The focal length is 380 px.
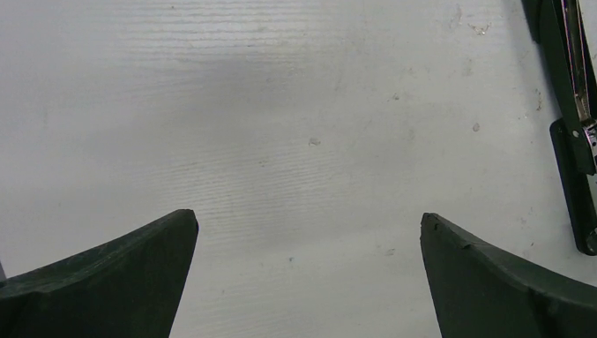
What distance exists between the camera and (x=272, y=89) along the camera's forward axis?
0.274 meters

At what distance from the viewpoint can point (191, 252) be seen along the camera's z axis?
14.6cm

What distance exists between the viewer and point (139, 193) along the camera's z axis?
0.279 metres

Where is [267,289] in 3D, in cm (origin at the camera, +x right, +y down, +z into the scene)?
(-2.5, 10.0, 31.7)

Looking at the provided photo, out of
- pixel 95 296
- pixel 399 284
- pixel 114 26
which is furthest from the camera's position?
pixel 399 284

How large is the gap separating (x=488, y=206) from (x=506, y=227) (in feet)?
0.104

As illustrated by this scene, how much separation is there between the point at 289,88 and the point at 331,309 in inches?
7.58

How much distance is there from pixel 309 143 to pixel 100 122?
14.3 centimetres

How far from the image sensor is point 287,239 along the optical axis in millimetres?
307

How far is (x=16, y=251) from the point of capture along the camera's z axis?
0.276m

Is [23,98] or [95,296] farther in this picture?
[23,98]

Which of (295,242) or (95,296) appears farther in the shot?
(295,242)

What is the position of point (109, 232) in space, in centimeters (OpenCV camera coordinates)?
(-13.6, 4.6, 28.3)

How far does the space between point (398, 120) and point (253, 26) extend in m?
0.128

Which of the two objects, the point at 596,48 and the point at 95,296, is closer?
the point at 95,296

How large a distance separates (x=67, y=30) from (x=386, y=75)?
214 mm

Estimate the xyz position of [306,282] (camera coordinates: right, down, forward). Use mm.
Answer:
(7, 96, 321)

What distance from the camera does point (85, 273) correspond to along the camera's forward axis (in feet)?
0.282

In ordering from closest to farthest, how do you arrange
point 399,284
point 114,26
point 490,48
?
point 114,26, point 490,48, point 399,284

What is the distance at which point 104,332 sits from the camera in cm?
8.9

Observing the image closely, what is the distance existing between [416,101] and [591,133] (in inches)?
5.86

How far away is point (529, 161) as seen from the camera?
0.325 metres

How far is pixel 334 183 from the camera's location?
11.84 inches
